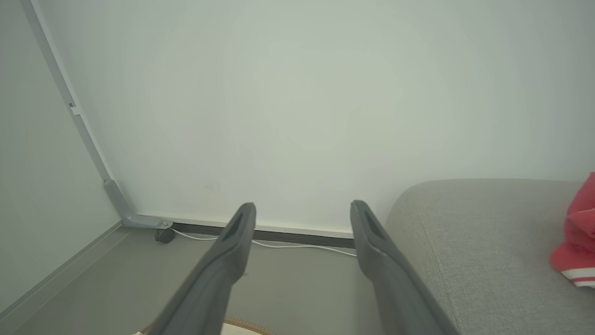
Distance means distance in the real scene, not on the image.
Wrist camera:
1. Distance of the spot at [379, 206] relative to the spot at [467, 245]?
Approximately 16.4 inches.
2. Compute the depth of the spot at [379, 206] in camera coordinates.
Approximately 28.2 inches.
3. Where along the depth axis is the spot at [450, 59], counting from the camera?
Approximately 20.2 inches.
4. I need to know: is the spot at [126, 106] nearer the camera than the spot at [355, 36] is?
No.
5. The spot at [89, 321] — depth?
Approximately 23.6 inches.
